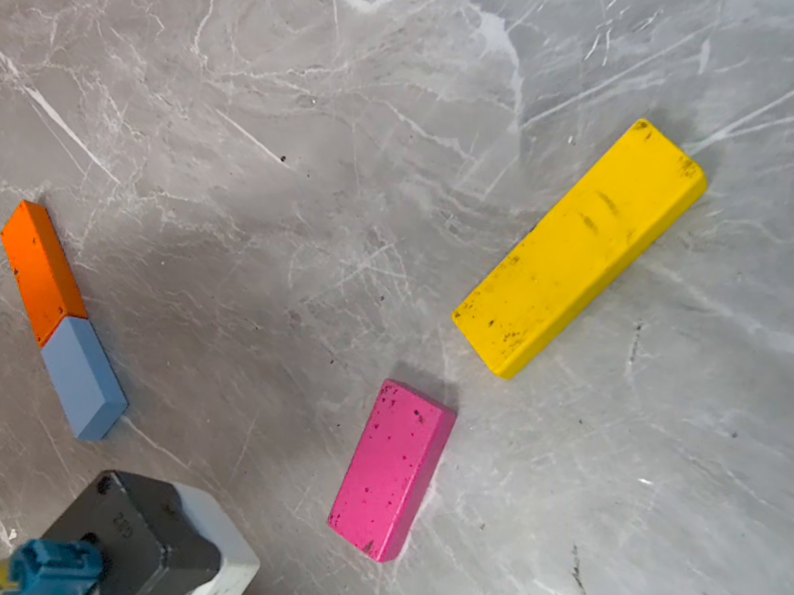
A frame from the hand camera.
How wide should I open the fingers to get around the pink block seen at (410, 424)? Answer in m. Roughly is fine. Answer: 0.03 m
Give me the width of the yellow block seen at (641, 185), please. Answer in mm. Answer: 32 mm
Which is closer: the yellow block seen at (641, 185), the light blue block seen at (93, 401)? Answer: the yellow block
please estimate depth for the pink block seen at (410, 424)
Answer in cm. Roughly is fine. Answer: 23 cm
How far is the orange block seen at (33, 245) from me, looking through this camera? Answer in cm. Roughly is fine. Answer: 37 cm
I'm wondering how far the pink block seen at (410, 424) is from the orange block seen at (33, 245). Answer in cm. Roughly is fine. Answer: 28 cm
